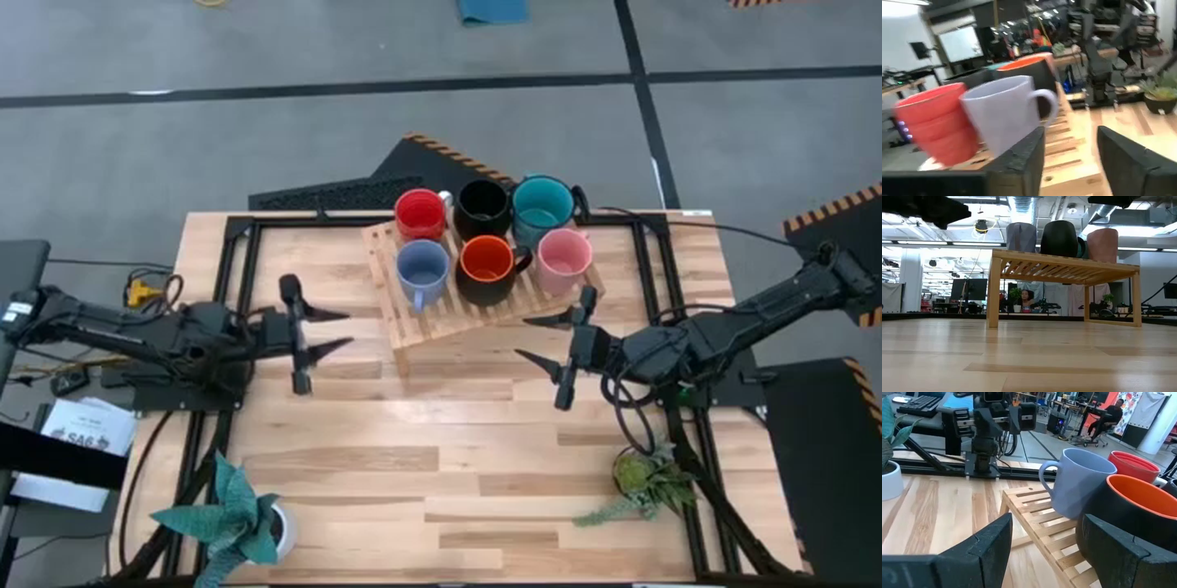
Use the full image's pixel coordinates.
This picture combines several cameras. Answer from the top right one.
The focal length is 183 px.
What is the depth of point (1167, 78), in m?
0.601
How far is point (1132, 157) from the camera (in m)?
0.067
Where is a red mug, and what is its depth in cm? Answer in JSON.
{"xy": [939, 121], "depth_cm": 22.6}
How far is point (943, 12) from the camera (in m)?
4.574
